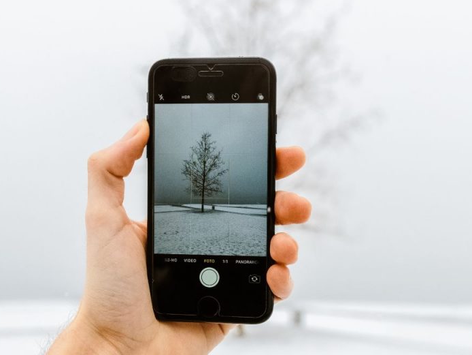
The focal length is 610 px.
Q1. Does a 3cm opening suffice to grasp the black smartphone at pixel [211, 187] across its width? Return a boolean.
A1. false

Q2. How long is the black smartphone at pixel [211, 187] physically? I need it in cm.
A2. It comes to about 13.9cm.

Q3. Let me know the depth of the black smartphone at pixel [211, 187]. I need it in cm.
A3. Looks like 32.3cm.

